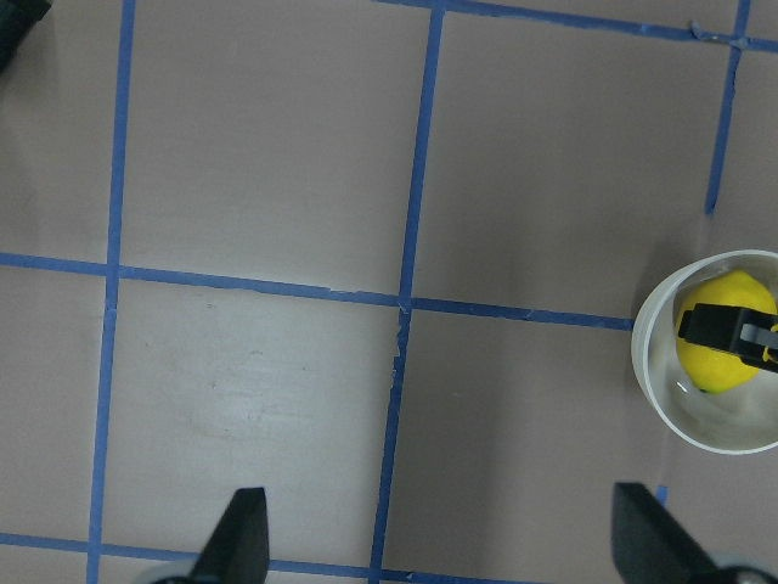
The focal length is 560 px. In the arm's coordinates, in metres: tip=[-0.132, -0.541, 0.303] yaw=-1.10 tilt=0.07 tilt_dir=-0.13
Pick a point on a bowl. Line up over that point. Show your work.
Bowl: at (736, 420)
Spot straight below the gripper: (396, 342)
Offset right in the image ≈ 0.270 m
Offset up in the image ≈ -0.065 m
Image right, in the arm's axes = (cos(yaw), sin(yaw)) = (cos(-1.10), sin(-1.10)) = (0.454, -0.891)
Image up, in the arm's axes = (-sin(yaw), cos(yaw)) = (0.891, 0.454)
Move = offset right × image right + offset up × image up = 0.270 × (0.454, -0.891) + (-0.065) × (0.891, 0.454) = (0.065, -0.270) m
New position = tip + move = (-0.132, -0.541) + (0.065, -0.270) = (-0.067, -0.811) m
Distance to move = √(0.065² + (-0.270)²) = 0.278 m
Lined up before the move (within 0.02 m)? 0.278 ≥ 0.02, so no
